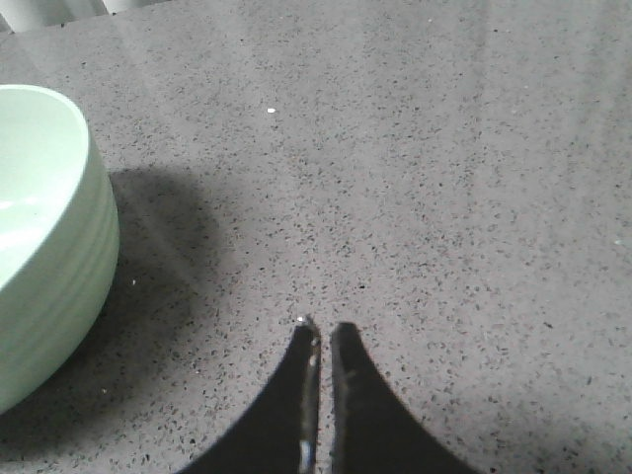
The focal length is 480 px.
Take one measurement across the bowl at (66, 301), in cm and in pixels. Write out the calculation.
Actual size ≈ 13.4 cm
Opposite edges: (59, 94), (59, 366)
Apparent size = 366 - 94 = 272 px
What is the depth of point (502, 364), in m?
0.21
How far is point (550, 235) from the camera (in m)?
0.25
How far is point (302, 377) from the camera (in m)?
0.09
